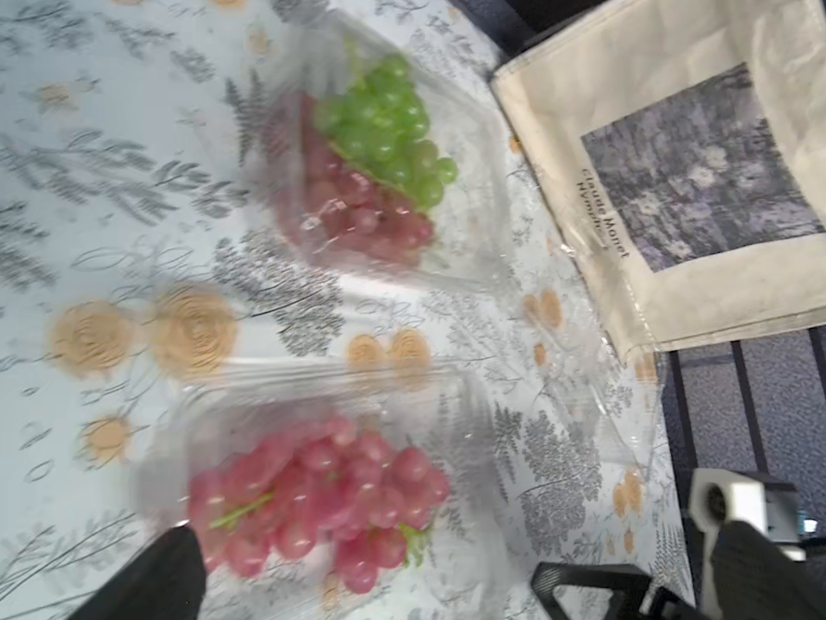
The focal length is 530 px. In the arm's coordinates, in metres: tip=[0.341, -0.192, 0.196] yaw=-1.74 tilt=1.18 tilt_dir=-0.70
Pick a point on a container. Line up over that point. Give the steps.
Container: pixel (435, 603)
Where the gripper would land: (78, 535)
Offset right in the picture ~ 0.206 m
Offset up in the picture ~ -0.039 m
Picture right, in the arm's axes = (cos(yaw), sin(yaw)) = (cos(-1.74), sin(-1.74)) = (-0.168, -0.986)
Picture up, in the arm's axes = (-sin(yaw), cos(yaw)) = (0.986, -0.168)
Move = offset right * picture right + offset up * picture up = 0.206 * (-0.168, -0.986) + (-0.039) * (0.986, -0.168) = (-0.073, -0.197) m
Target = tip + move = (0.341, -0.192) + (-0.073, -0.197) = (0.268, -0.389) m
Length of the move = sqrt((-0.073)**2 + (-0.197)**2) = 0.210 m
Lined up before moving (within 0.02 m)? 0.210 >= 0.02, so no
